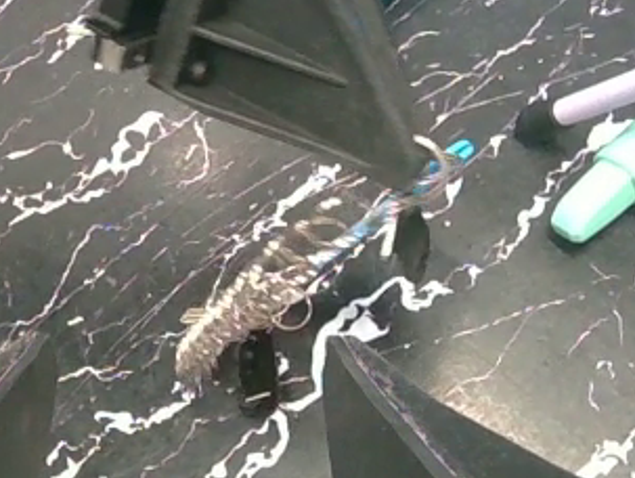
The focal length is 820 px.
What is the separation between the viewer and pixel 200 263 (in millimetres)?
436

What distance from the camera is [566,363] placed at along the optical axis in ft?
1.281

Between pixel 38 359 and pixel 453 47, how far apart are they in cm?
37.5

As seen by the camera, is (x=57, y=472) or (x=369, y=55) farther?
(x=57, y=472)

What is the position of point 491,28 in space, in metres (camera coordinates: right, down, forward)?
(0.093, -0.114, 0.465)

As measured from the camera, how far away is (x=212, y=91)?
25.6 centimetres

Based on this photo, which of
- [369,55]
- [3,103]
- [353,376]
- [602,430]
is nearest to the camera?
[353,376]

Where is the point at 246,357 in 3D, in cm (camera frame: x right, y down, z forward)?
(-3.6, 5.8, 40.5)

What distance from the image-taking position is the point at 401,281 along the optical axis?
1.368 feet

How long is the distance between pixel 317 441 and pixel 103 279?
0.145m

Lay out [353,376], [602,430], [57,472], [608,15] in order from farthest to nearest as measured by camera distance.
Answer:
[608,15]
[57,472]
[602,430]
[353,376]

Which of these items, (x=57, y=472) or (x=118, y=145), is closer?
(x=57, y=472)

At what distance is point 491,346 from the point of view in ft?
1.306

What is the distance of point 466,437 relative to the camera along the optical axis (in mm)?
99

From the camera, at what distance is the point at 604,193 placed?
39.4cm

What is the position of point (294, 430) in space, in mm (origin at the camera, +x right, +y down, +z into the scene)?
(-12, 92, 396)

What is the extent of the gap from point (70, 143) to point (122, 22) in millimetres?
259

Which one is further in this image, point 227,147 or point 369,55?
point 227,147

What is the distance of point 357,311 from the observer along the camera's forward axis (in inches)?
16.31

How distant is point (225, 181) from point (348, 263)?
3.32 inches

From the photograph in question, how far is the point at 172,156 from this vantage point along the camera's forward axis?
1.520 feet

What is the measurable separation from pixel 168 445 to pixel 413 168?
0.719 feet

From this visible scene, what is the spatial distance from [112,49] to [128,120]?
246 mm
